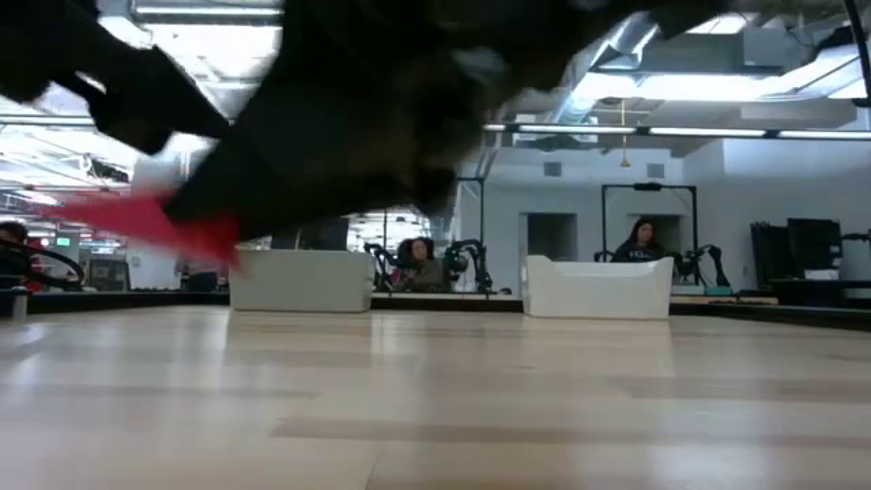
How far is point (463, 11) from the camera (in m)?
0.09
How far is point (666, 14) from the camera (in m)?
0.19
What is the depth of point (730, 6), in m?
0.17
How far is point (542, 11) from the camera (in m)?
0.14
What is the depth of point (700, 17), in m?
0.18
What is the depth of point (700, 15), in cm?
17.9
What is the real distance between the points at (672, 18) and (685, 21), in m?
0.006
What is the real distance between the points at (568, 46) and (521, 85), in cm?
2.0
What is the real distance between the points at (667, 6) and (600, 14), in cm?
5.8
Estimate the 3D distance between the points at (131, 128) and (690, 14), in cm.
28.5
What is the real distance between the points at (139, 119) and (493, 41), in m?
0.22
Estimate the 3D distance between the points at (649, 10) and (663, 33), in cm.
1.2
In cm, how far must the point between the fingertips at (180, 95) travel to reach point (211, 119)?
3.1
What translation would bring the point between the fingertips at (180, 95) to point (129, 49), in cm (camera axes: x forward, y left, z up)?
-3.4, 0.1, 0.7
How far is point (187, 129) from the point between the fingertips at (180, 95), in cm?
3.6
